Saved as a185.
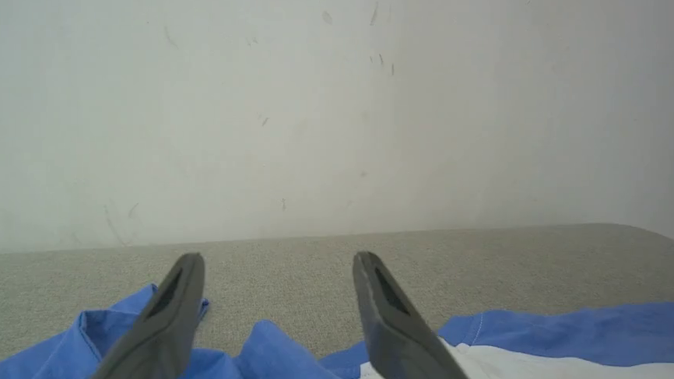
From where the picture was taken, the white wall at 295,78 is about 0.535 metres away.
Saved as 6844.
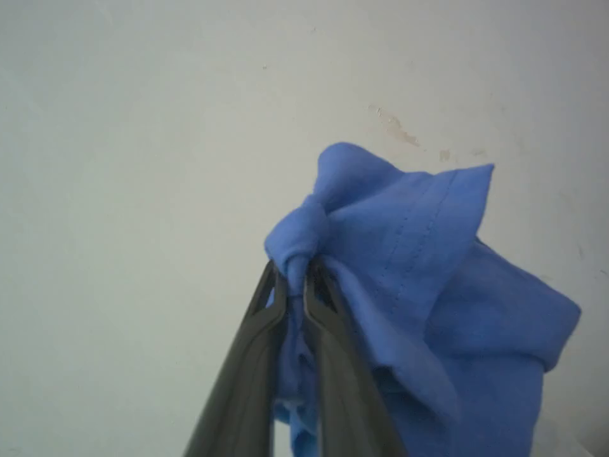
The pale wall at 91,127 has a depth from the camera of 0.447 metres.
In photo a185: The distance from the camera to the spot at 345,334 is 0.295 metres.
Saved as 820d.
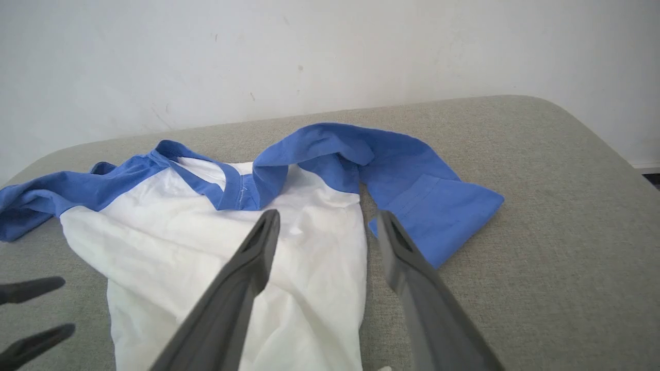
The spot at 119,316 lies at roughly 0.224 metres from the camera.
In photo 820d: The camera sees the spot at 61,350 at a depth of 0.217 metres.
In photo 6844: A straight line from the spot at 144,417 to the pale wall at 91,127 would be 0.492 metres long.
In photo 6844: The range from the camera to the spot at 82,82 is 0.433 metres.
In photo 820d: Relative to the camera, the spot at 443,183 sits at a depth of 0.263 metres.
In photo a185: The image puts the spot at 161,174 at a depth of 0.535 metres.
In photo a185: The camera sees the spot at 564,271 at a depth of 0.433 metres.
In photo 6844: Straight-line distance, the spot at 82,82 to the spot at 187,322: 0.388 metres.
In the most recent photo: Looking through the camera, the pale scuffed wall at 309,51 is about 0.499 metres away.
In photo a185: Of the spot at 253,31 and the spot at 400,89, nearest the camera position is the spot at 253,31.
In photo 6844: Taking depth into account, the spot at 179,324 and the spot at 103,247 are 0.171 metres apart.
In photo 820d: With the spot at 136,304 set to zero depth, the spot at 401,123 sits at 0.156 metres.
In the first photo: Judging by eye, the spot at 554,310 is 0.354 metres from the camera.
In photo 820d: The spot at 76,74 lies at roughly 0.576 metres from the camera.
